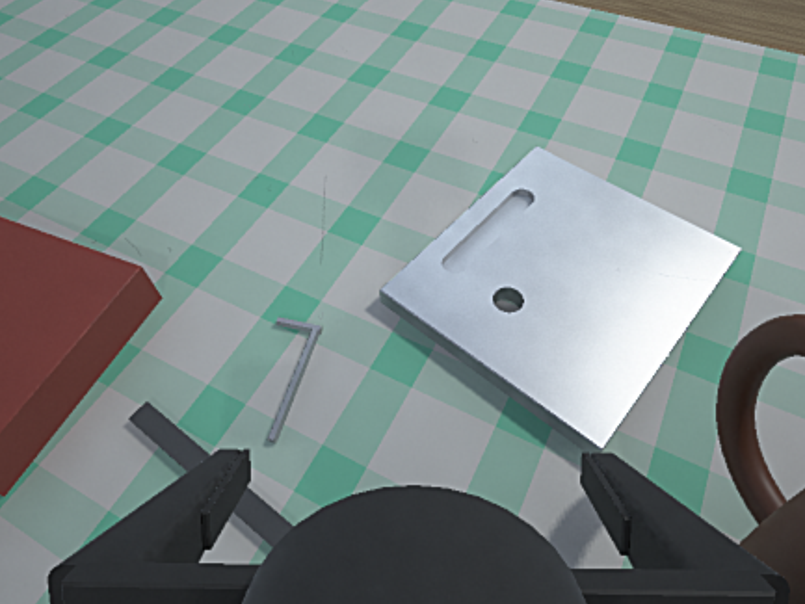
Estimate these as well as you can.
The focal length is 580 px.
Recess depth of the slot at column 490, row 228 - 0.004 meters
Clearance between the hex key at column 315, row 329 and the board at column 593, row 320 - 0.025 meters
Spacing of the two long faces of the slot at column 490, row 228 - 0.010 meters
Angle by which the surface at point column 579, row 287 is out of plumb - 90 deg
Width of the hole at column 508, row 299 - 0.012 meters
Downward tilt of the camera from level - 56 deg
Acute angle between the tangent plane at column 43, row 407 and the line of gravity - 0 deg
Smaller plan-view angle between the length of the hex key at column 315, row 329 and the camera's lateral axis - 76 deg
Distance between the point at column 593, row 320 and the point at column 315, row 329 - 0.104 meters
